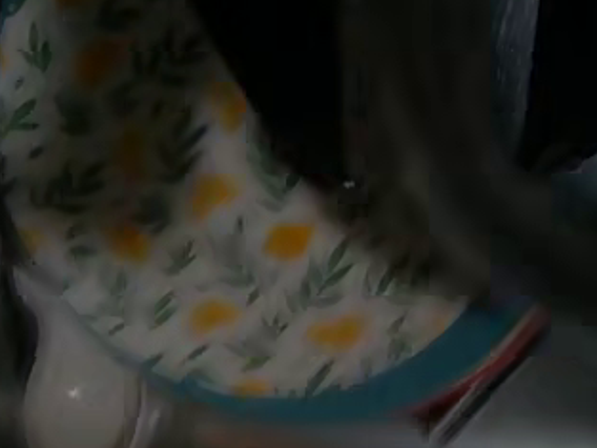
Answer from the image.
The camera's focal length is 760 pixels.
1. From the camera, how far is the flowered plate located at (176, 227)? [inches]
Approximately 10.9 inches.
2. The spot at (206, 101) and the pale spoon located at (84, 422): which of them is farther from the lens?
The pale spoon located at (84, 422).
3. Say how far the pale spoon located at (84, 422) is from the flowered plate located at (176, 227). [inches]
Approximately 4.4 inches.
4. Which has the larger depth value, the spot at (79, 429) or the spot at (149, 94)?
The spot at (79, 429).
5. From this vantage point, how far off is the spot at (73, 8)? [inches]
Approximately 10.0 inches.
